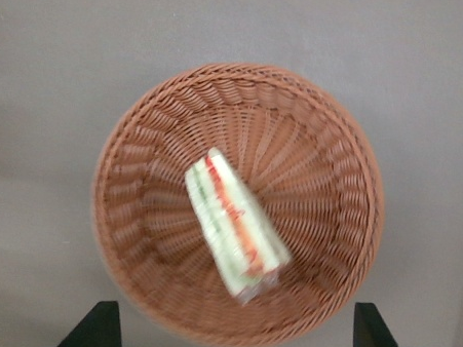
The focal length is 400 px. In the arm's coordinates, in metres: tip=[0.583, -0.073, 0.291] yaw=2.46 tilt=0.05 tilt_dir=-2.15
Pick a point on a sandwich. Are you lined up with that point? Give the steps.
Sandwich: at (233, 223)
Where the gripper would land: (256, 213)
Gap right in the image ≈ -0.021 m
Gap up in the image ≈ -0.008 m
Image right, in the arm's axes = (cos(yaw), sin(yaw)) = (cos(2.46), sin(2.46)) = (-0.777, 0.630)
Image up, in the arm's axes = (-sin(yaw), cos(yaw)) = (-0.630, -0.777)
Move = gap right × image right + gap up × image up = -0.021 × (-0.777, 0.630) + (-0.008) × (-0.630, -0.777) = (0.021, -0.007) m
New position = tip + move = (0.583, -0.073) + (0.021, -0.007) = (0.604, -0.080) m
Distance to move = √(0.021² + (-0.007)²) = 0.022 m
Lined up (within 0.02 m)? 0.022 ≥ 0.02, so no
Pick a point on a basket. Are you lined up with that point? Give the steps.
Basket: at (144, 135)
Where the gripper would land: (256, 213)
Gap right in the image ≈ -0.115 m
Gap up in the image ≈ 0.072 m
Image right, in the arm's axes = (cos(yaw), sin(yaw)) = (cos(2.46), sin(2.46)) = (-0.777, 0.630)
Image up, in the arm's axes = (-sin(yaw), cos(yaw)) = (-0.630, -0.777)
Move = gap right × image right + gap up × image up = -0.115 × (-0.777, 0.630) + 0.072 × (-0.630, -0.777) = (0.044, -0.128) m
New position = tip + move = (0.583, -0.073) + (0.044, -0.128) = (0.627, -0.201) m
Distance to move = √(0.044² + (-0.128)²) = 0.135 m
Lined up (within 0.02 m)? 0.135 ≥ 0.02, so no
